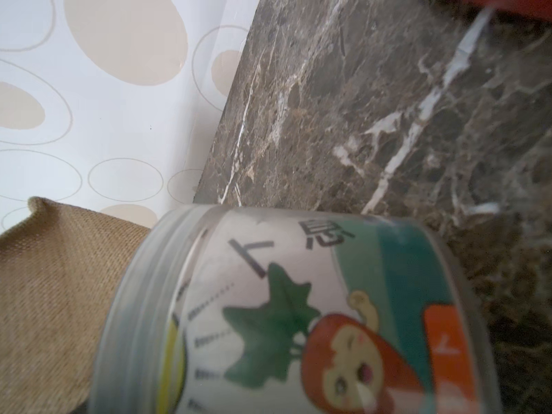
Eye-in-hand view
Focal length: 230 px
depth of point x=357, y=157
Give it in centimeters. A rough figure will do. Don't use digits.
thirteen centimetres
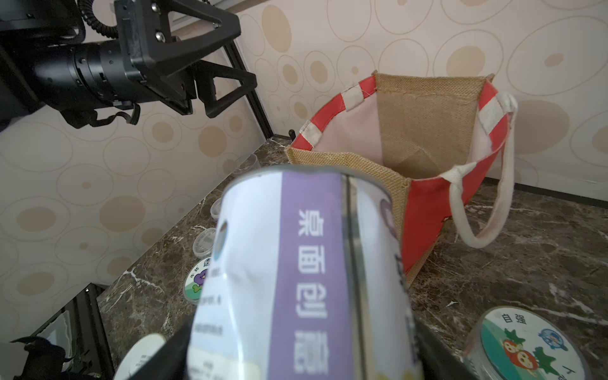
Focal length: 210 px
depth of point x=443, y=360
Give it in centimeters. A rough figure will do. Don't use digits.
seven centimetres
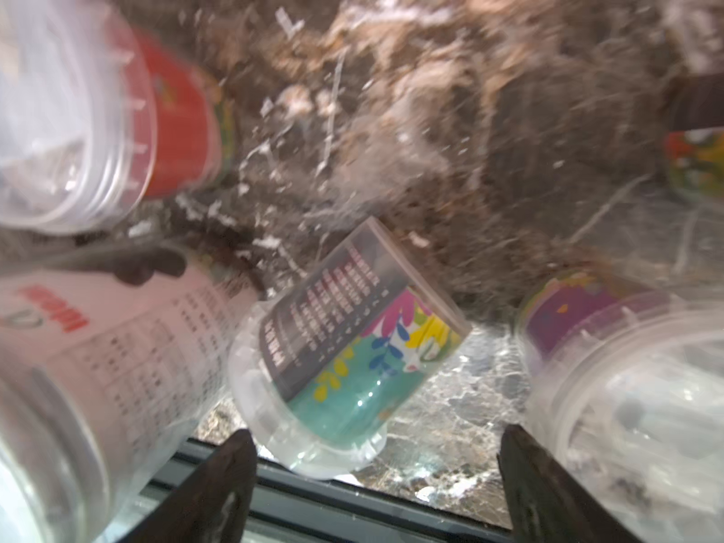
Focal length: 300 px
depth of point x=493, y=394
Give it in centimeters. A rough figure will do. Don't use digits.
fifteen centimetres
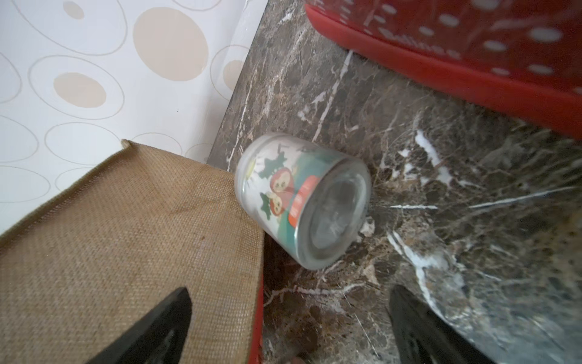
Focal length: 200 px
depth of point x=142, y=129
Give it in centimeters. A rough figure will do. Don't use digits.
forty-one centimetres
